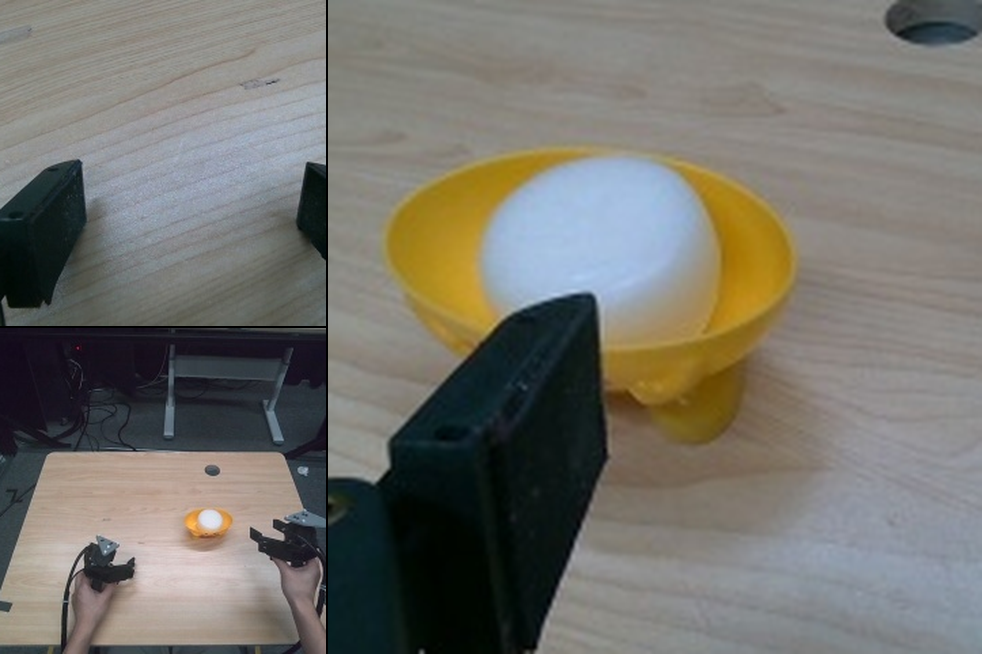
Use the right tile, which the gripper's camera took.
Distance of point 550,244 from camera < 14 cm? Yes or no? No
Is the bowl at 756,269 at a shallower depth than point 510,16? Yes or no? Yes
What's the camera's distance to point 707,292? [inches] 8.8 in
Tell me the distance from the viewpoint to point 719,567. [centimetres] 21.9 cm
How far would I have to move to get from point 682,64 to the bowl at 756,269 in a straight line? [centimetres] 19.2 cm
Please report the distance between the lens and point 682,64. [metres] 0.384 m
